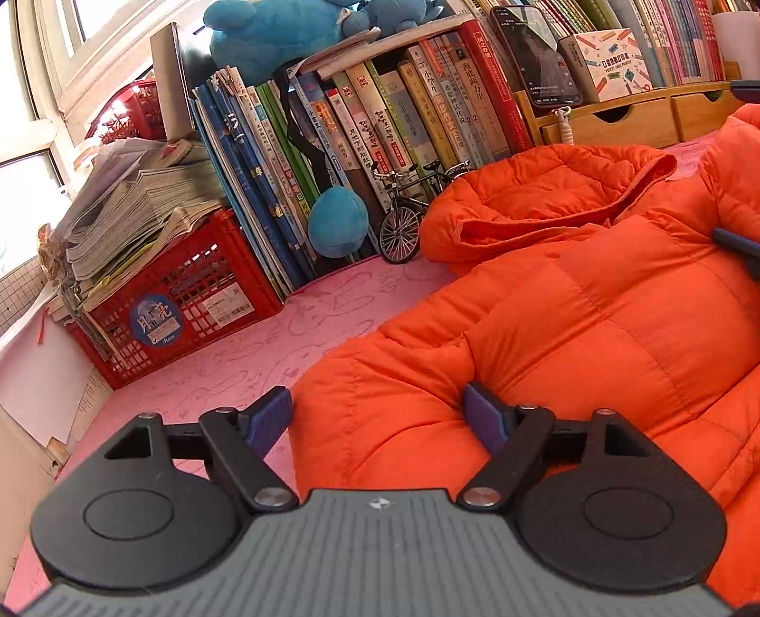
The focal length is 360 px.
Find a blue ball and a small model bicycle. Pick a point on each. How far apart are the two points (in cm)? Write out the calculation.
Blue ball: pixel (338, 219), depth ≈ 36.1 cm
Small model bicycle: pixel (399, 228), depth ≈ 37.4 cm
Offset in the image plane ≈ 6.4 cm
Depth offset = 37.4 - 36.1 = 1.3 cm
Straight-line distance = sqrt(offset in the image plane^2 + depth offset^2) = sqrt(6.4^2 + 1.3^2) = 6.5 cm
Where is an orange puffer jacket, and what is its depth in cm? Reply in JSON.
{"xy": [618, 305], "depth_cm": 12.9}
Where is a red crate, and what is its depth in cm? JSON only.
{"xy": [191, 281], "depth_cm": 39.6}
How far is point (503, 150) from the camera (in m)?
0.385
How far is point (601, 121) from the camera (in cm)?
32.6
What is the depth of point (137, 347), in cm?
43.4
